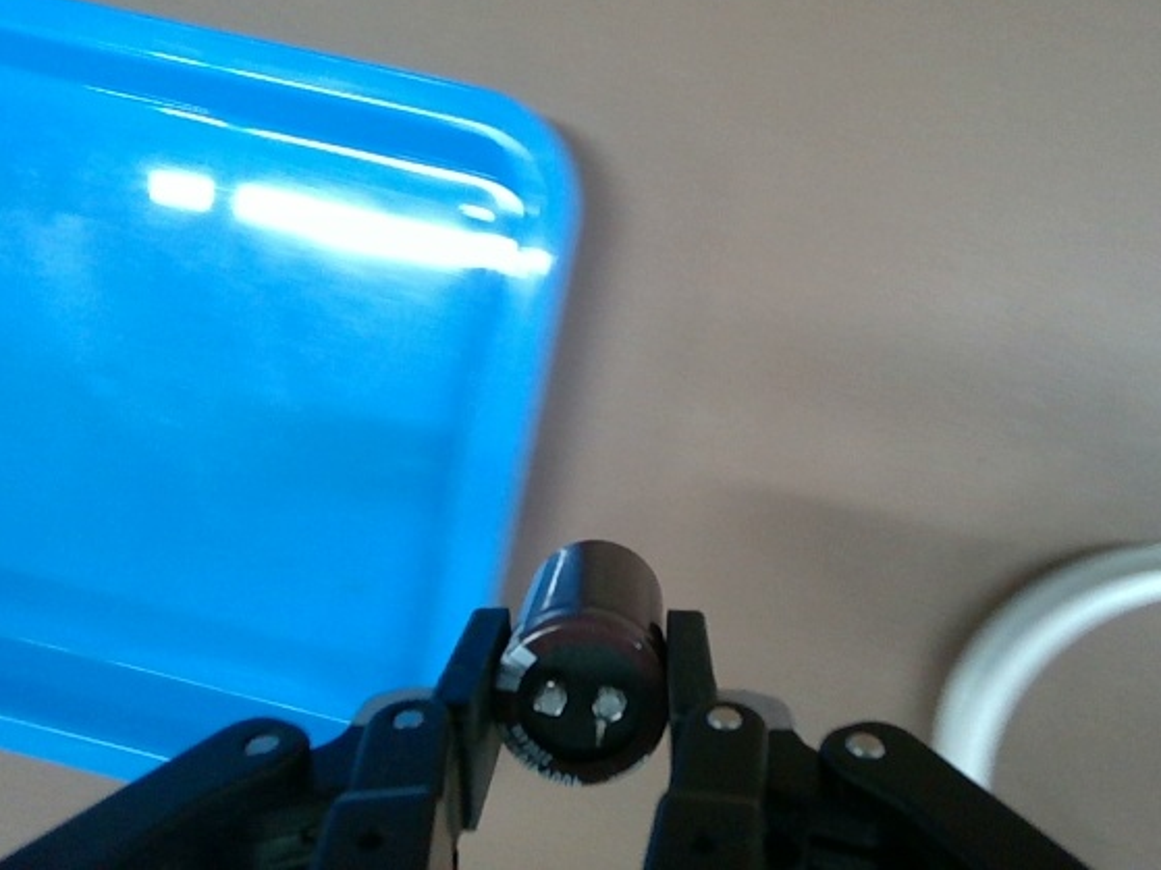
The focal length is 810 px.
(1) What gripper opening do I need for the capacitor? In centimetres, please. A rough figure will do. Return JSON.
Solution: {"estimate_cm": 3}
(2) What's the z-distance of the capacitor from the camera? In centimetres, please. A rough figure will do. Return JSON.
Solution: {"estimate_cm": 14}
